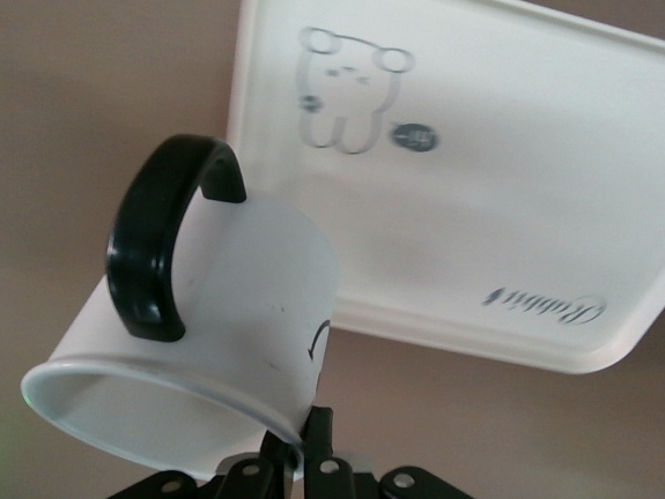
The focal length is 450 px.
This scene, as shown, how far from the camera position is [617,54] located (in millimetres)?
242

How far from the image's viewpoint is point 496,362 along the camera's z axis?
0.348m

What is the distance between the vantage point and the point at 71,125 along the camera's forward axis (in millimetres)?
270

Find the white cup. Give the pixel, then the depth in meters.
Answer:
(235,318), 0.130 meters

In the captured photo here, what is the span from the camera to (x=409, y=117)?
0.261 m

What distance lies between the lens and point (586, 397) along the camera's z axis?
0.364m

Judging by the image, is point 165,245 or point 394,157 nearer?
point 165,245

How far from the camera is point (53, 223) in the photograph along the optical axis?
0.301 meters

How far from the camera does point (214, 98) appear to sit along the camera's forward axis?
0.260 m

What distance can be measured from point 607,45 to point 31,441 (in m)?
0.548

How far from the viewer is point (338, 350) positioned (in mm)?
347

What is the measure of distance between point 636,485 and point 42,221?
21.91 inches

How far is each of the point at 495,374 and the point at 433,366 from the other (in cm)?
5.2

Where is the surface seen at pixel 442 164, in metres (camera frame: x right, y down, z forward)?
(0.067, -0.051, 0.274)

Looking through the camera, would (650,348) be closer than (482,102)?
No

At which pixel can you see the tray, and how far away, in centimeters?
(500, 201), 28.4 centimeters

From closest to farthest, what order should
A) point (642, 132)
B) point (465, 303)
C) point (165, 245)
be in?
1. point (165, 245)
2. point (642, 132)
3. point (465, 303)

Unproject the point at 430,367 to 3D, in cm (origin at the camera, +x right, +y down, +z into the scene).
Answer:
(7.8, 9.4, 35.2)

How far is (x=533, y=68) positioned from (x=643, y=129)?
0.077 meters
